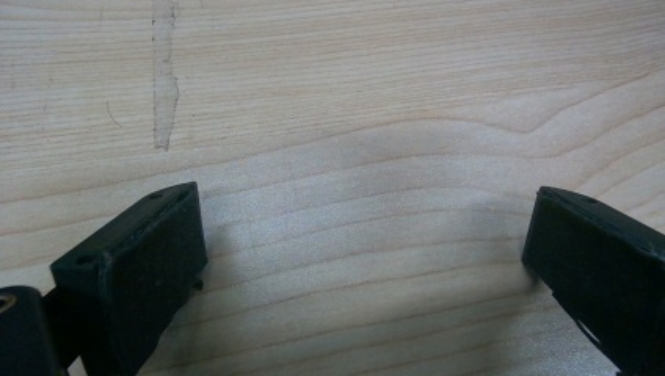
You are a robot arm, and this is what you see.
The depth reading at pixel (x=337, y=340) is 9.6 cm.
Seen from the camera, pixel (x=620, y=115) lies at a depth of 12.3 cm.
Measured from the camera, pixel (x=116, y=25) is 13.7 cm away.
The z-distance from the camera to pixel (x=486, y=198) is 11.2 cm.
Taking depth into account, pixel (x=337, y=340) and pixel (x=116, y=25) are 14.7 cm apart.
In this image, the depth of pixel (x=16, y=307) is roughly 5.1 cm.
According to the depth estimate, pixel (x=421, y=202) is 11.1 cm from the camera.
